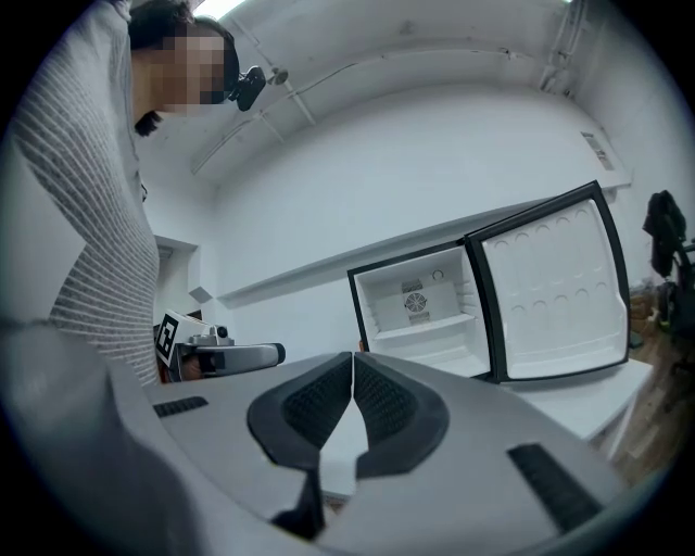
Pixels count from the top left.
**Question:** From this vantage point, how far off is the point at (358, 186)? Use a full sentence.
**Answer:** In camera coordinates, the point at (358, 186) has a depth of 1.234 metres.

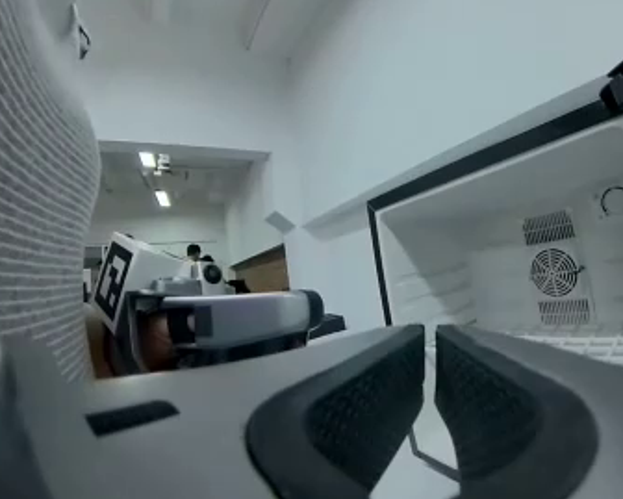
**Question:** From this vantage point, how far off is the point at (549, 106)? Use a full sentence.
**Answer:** In camera coordinates, the point at (549, 106) has a depth of 0.538 metres.

